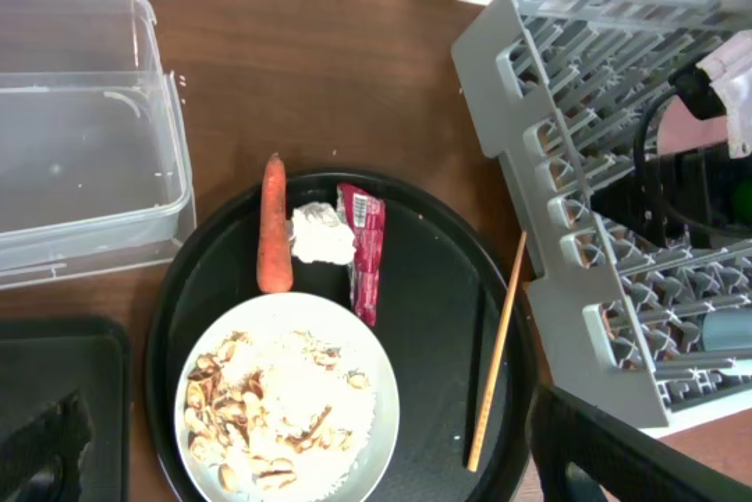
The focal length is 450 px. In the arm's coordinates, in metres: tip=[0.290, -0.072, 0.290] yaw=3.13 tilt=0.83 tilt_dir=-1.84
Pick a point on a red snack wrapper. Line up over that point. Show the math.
Red snack wrapper: at (359, 208)
Going straight down, the gripper lands at: (213, 410)
Error right in the image ≈ 0.127 m
Error up in the image ≈ 0.189 m
Image right, in the arm's axes = (cos(yaw), sin(yaw)) = (cos(3.13), sin(3.13)) = (-1.000, 0.012)
Image up, in the arm's axes = (-sin(yaw), cos(yaw)) = (-0.012, -1.000)
Move = error right × image right + error up × image up = 0.127 × (-1.000, 0.012) + 0.189 × (-0.012, -1.000) = (-0.129, -0.187) m
New position = tip + move = (0.290, -0.072) + (-0.129, -0.187) = (0.161, -0.259) m
Length of the move = √((-0.129)² + (-0.187)²) = 0.227 m
Lined up to begin with (within 0.02 m)? 0.227 ≥ 0.02, so no
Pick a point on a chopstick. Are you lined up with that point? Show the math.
Chopstick: at (521, 250)
Going straight down, the gripper lands at: (213, 410)
Error right in the image ≈ 0.309 m
Error up in the image ≈ 0.165 m
Image right, in the arm's axes = (cos(yaw), sin(yaw)) = (cos(3.13), sin(3.13)) = (-1.000, 0.012)
Image up, in the arm's axes = (-sin(yaw), cos(yaw)) = (-0.012, -1.000)
Move = error right × image right + error up × image up = 0.309 × (-1.000, 0.012) + 0.165 × (-0.012, -1.000) = (-0.311, -0.161) m
New position = tip + move = (0.290, -0.072) + (-0.311, -0.161) = (-0.021, -0.233) m
Length of the move = √((-0.311)² + (-0.161)²) = 0.350 m
Lined up (within 0.02 m)? 0.350 ≥ 0.02, so no
